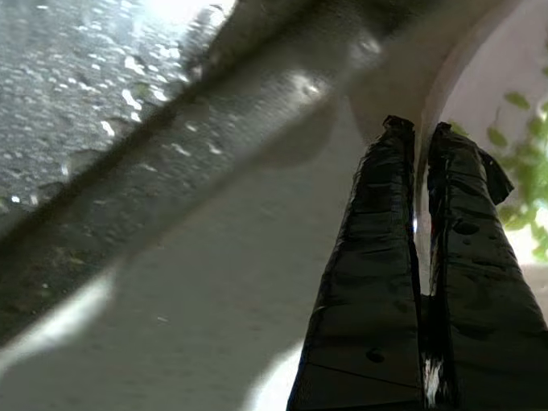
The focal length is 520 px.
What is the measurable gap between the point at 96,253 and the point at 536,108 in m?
0.154

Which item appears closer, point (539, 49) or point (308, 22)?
point (539, 49)

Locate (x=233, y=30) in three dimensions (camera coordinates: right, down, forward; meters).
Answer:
(-0.012, -0.054, 0.166)

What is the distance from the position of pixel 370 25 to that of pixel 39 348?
0.525ft

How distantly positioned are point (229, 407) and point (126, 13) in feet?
0.484

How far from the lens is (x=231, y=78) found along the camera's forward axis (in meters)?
0.171

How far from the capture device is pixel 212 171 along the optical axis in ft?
0.584

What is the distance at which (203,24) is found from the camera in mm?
166

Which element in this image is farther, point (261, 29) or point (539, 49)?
point (261, 29)

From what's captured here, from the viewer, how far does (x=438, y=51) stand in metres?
0.160

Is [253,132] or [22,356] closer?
[253,132]

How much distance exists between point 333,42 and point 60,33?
8.2 cm

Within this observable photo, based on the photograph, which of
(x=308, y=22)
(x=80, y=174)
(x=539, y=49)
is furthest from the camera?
(x=80, y=174)

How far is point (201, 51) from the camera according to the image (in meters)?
0.169

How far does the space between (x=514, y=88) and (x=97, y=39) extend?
0.127m

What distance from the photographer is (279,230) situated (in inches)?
7.25

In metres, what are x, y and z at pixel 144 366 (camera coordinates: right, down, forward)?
(-0.046, 0.058, 0.204)

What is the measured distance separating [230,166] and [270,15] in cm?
5.0

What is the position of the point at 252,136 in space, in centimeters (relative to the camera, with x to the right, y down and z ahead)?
(-0.6, -2.3, 17.3)

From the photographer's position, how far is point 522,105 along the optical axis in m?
0.147

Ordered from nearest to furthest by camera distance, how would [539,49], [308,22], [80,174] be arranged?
[539,49] < [308,22] < [80,174]

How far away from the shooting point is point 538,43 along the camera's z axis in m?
0.141

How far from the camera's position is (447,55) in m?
0.160
